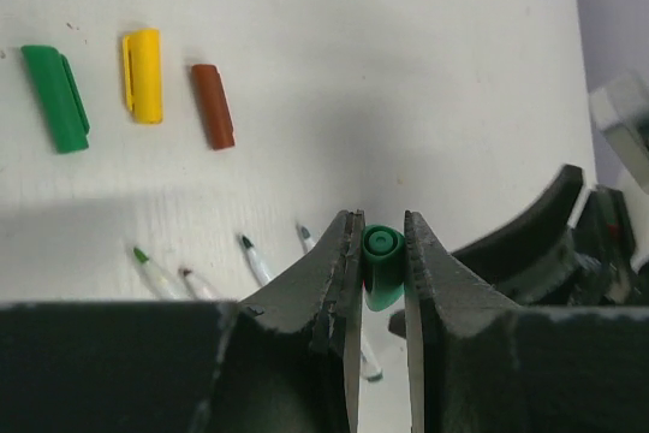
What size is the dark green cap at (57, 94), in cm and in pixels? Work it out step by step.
Real size ≈ 4.1 cm
Edge pixels: (40, 45), (77, 149)
Size in pixels = √((77 - 40)² + (149 - 45)²) = 110 px
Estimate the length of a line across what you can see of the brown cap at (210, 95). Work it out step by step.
Real size ≈ 4.1 cm
Edge pixels: (203, 64), (223, 148)
Size in pixels = √((223 - 203)² + (148 - 64)²) = 86 px
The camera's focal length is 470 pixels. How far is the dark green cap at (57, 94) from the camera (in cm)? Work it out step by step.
Distance from the camera = focal length × real size / size in pixels = 470 × 4.1 / 110 = 17.5 cm
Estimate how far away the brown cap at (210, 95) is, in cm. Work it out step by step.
Distance from the camera = focal length × real size / size in pixels = 470 × 4.1 / 86 = 22.4 cm
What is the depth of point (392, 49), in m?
0.344
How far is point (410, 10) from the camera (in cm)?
36.4
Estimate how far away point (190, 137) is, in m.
0.225
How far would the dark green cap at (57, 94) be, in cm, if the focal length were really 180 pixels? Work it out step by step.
Distance from the camera = focal length × real size / size in pixels = 180 × 4.1 / 110 = 6.7 cm
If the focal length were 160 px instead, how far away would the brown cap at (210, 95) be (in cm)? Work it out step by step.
Distance from the camera = focal length × real size / size in pixels = 160 × 4.1 / 86 = 7.6 cm
